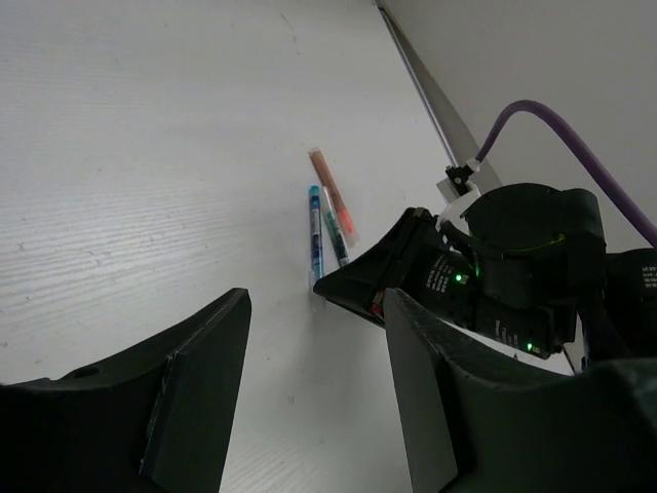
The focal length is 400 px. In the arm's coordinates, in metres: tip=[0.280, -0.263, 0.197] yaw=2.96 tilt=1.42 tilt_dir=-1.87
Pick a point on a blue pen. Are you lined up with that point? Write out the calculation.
Blue pen: at (315, 216)
Going straight down, the gripper lands at: (156, 375)
Gap right in the image ≈ 0.127 m
Gap up in the image ≈ 0.177 m
Image right, in the arm's axes = (cos(yaw), sin(yaw)) = (cos(2.96), sin(2.96)) = (-0.984, 0.181)
Image up, in the arm's axes = (-sin(yaw), cos(yaw)) = (-0.181, -0.984)
Move = gap right × image right + gap up × image up = 0.127 × (-0.984, 0.181) + 0.177 × (-0.181, -0.984) = (-0.157, -0.151) m
Goal = tip + move = (0.280, -0.263) + (-0.157, -0.151) = (0.123, -0.414) m
Distance to move = √((-0.157)² + (-0.151)²) = 0.218 m
Lined up (within 0.02 m)? 0.218 ≥ 0.02, so no
